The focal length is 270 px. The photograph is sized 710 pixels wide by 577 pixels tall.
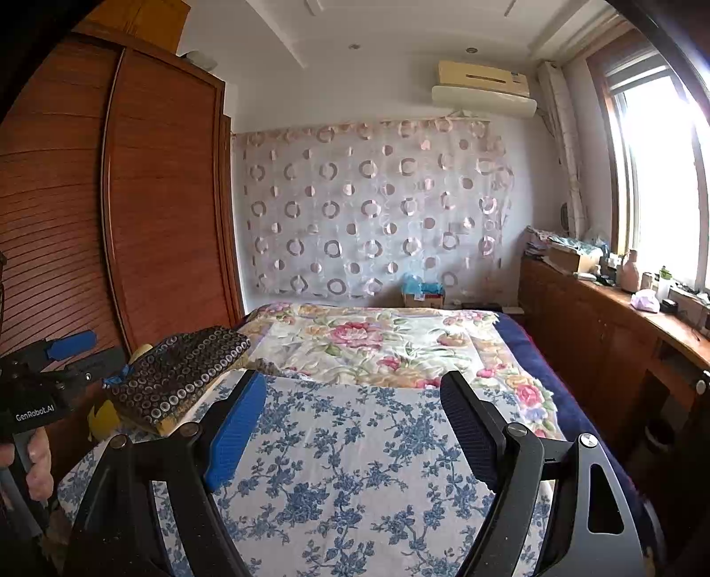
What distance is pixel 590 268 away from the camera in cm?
128.3

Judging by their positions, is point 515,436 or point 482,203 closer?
point 515,436

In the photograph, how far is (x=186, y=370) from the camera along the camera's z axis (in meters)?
0.474

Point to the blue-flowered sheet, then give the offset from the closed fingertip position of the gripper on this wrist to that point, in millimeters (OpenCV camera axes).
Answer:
(355, 466), offset (1, 199, 233)

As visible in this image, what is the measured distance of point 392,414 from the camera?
1.527ft

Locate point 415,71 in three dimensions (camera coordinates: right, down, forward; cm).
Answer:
(48.5, -185.0, 160.3)

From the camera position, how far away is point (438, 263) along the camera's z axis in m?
2.128

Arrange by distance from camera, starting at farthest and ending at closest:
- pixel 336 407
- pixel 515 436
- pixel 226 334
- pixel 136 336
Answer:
pixel 136 336 → pixel 226 334 → pixel 336 407 → pixel 515 436

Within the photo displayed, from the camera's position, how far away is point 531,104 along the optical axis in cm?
134.6

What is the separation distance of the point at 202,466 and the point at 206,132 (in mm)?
1485

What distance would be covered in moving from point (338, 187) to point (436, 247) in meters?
0.892

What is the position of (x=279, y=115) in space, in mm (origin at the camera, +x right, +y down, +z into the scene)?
(-626, -1582, 1897)

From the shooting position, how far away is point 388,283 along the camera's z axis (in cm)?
224.9

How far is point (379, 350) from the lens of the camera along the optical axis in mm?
1199

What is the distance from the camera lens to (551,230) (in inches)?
73.14

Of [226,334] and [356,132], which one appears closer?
[226,334]

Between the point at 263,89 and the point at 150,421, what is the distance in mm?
2586

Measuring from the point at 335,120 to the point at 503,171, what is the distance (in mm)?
1381
